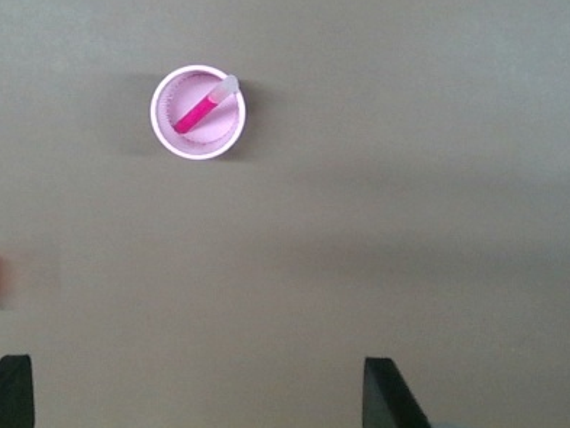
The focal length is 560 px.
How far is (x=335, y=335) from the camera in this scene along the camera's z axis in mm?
695

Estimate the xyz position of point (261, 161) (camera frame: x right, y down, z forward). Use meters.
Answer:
(-0.027, -0.060, 0.642)

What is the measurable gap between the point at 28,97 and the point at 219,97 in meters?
0.23

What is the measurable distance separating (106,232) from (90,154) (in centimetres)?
9.3

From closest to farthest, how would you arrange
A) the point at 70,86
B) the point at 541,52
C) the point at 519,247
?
the point at 70,86, the point at 541,52, the point at 519,247

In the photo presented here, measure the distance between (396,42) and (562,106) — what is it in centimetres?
20.4

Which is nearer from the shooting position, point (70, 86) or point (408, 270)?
point (70, 86)

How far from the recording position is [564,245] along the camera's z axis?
697 millimetres

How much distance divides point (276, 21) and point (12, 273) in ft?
1.39

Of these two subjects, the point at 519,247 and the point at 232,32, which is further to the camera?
the point at 519,247

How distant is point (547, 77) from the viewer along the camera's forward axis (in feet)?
2.13

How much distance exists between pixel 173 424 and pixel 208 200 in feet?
0.94

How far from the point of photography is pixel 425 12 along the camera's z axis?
2.041ft

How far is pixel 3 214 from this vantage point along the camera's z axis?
627 millimetres

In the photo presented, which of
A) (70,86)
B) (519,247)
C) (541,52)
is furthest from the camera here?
(519,247)

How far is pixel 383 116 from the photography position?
2.112 ft

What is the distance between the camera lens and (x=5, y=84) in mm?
596

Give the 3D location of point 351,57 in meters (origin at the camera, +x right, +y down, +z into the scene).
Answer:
(0.073, -0.175, 0.626)

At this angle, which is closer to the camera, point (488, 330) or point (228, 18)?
point (228, 18)

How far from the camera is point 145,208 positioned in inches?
25.24

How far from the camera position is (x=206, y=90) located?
1.989 ft

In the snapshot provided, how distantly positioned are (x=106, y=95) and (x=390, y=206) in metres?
0.35

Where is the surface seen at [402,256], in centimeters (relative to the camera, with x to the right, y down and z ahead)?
(13.7, 4.9, 68.1)
